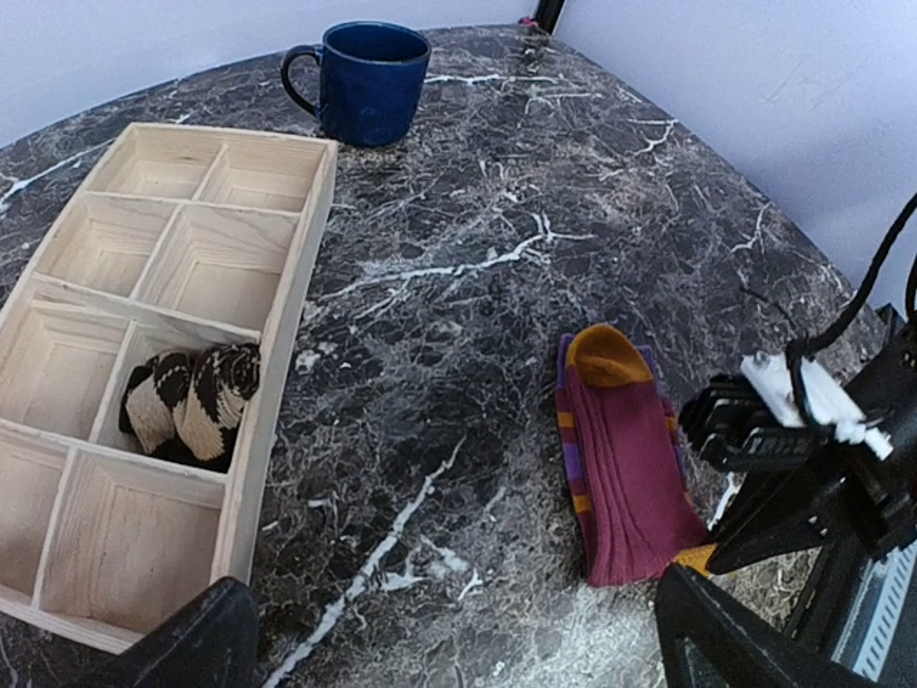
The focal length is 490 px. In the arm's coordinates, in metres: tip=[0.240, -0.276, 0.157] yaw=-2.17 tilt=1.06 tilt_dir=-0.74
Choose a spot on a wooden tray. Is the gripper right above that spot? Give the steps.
Wooden tray: pixel (182, 244)
Where the gripper would land: (382, 632)
Error right in the picture ≈ -0.138 m
Error up in the picture ≈ 0.192 m
Picture right, in the arm's axes = (cos(yaw), sin(yaw)) = (cos(-2.17), sin(-2.17)) = (-0.564, -0.826)
Picture up, in the arm's axes = (-sin(yaw), cos(yaw)) = (0.826, -0.564)
Move = error right · picture right + error up · picture up = -0.138 · (-0.564, -0.826) + 0.192 · (0.826, -0.564) = (0.236, 0.006) m
Goal = tip + move = (0.240, -0.276) + (0.236, 0.006) = (0.476, -0.270) m
Distance to move = √(0.236² + 0.006²) = 0.236 m
Lined up (within 0.02 m)? 0.236 ≥ 0.02, so no
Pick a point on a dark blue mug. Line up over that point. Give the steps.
Dark blue mug: pixel (374, 63)
Where the gripper would land: (382, 632)
Error right in the picture ≈ -0.044 m
Error up in the picture ≈ 0.341 m
Picture right, in the arm's axes = (cos(yaw), sin(yaw)) = (cos(-2.17), sin(-2.17)) = (-0.564, -0.826)
Picture up, in the arm's axes = (-sin(yaw), cos(yaw)) = (0.826, -0.564)
Move = error right · picture right + error up · picture up = -0.044 · (-0.564, -0.826) + 0.341 · (0.826, -0.564) = (0.306, -0.156) m
Goal = tip + move = (0.240, -0.276) + (0.306, -0.156) = (0.546, -0.432) m
Distance to move = √(0.306² + (-0.156)²) = 0.343 m
Lined up before the move (within 0.02 m)? 0.343 ≥ 0.02, so no
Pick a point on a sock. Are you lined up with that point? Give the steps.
Sock: pixel (638, 519)
Where the gripper would land: (382, 632)
Error right in the picture ≈ 0.133 m
Error up in the picture ≈ 0.055 m
Picture right, in the arm's axes = (cos(yaw), sin(yaw)) = (cos(-2.17), sin(-2.17)) = (-0.564, -0.826)
Picture up, in the arm's axes = (-sin(yaw), cos(yaw)) = (0.826, -0.564)
Move = error right · picture right + error up · picture up = 0.133 · (-0.564, -0.826) + 0.055 · (0.826, -0.564) = (-0.030, -0.141) m
Goal = tip + move = (0.240, -0.276) + (-0.030, -0.141) = (0.210, -0.417) m
Distance to move = √((-0.030)² + (-0.141)²) = 0.144 m
Lined up (within 0.02 m)? 0.144 ≥ 0.02, so no
